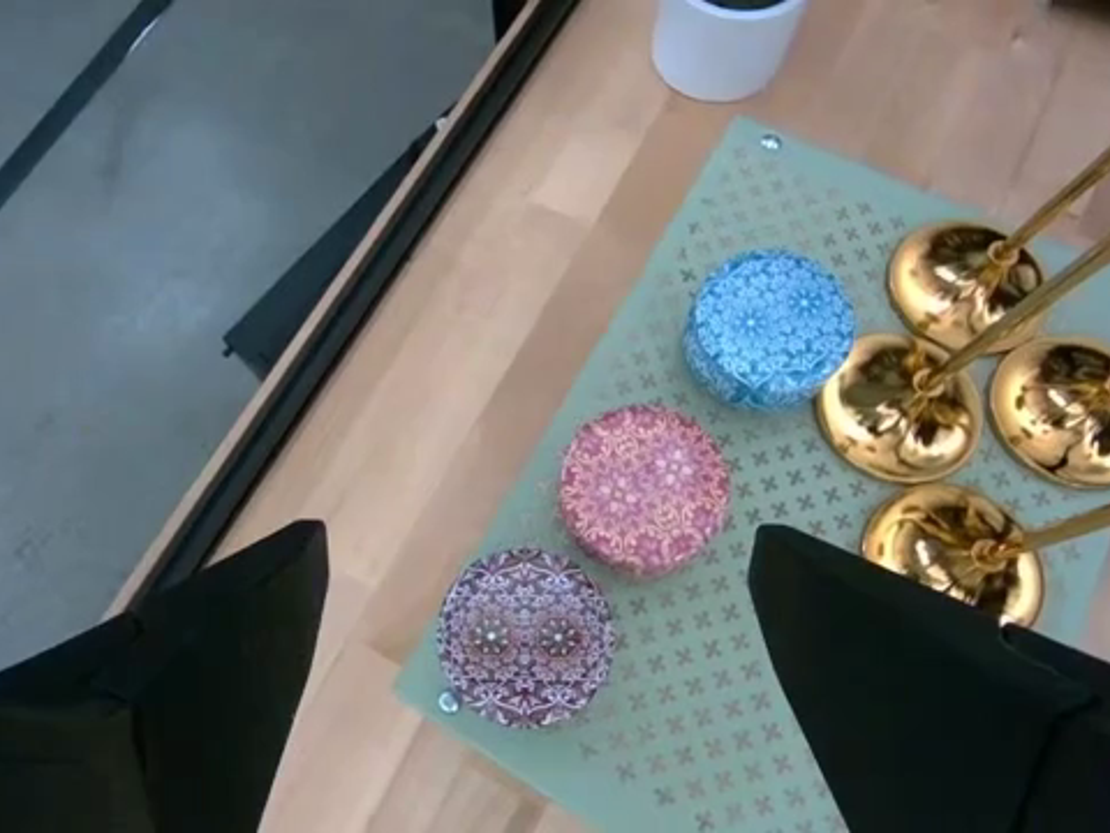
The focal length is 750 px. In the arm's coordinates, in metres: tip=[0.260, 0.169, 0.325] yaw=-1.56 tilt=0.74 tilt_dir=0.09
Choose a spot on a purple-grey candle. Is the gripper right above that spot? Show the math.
Purple-grey candle: at (526, 630)
Spot straight below the gripper: (530, 655)
Error right in the image ≈ -0.002 m
Error up in the image ≈ 0.008 m
Image right, in the arm's axes = (cos(yaw), sin(yaw)) = (cos(-1.56), sin(-1.56)) = (0.011, -1.000)
Image up, in the arm's axes = (-sin(yaw), cos(yaw)) = (1.000, 0.011)
Move = error right × image right + error up × image up = -0.002 × (0.011, -1.000) + 0.008 × (1.000, 0.011) = (0.008, 0.002) m
Target = tip + move = (0.260, 0.169) + (0.008, 0.002) = (0.268, 0.171) m
Distance to move = √(0.008² + 0.002²) = 0.008 m
Lined up (within 0.02 m)? 0.008 < 0.02, so yes
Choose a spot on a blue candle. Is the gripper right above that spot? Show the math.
Blue candle: at (771, 325)
Spot straight below the gripper: (530, 655)
Error right in the image ≈ 0.099 m
Error up in the image ≈ 0.124 m
Image right, in the arm's axes = (cos(yaw), sin(yaw)) = (cos(-1.56), sin(-1.56)) = (0.011, -1.000)
Image up, in the arm's axes = (-sin(yaw), cos(yaw)) = (1.000, 0.011)
Move = error right × image right + error up × image up = 0.099 × (0.011, -1.000) + 0.124 × (1.000, 0.011) = (0.125, -0.098) m
Target = tip + move = (0.260, 0.169) + (0.125, -0.098) = (0.385, 0.071) m
Distance to move = √(0.125² + (-0.098)²) = 0.159 m
Lined up (within 0.02 m)? 0.159 ≥ 0.02, so no
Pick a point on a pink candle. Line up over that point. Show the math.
Pink candle: at (646, 482)
Spot straight below the gripper: (530, 655)
Error right in the image ≈ 0.045 m
Error up in the image ≈ 0.062 m
Image right, in the arm's axes = (cos(yaw), sin(yaw)) = (cos(-1.56), sin(-1.56)) = (0.011, -1.000)
Image up, in the arm's axes = (-sin(yaw), cos(yaw)) = (1.000, 0.011)
Move = error right × image right + error up × image up = 0.045 × (0.011, -1.000) + 0.062 × (1.000, 0.011) = (0.062, -0.044) m
Target = tip + move = (0.260, 0.169) + (0.062, -0.044) = (0.322, 0.125) m
Distance to move = √(0.062² + (-0.044)²) = 0.076 m
Lined up to begin with (within 0.02 m)? 0.076 ≥ 0.02, so no
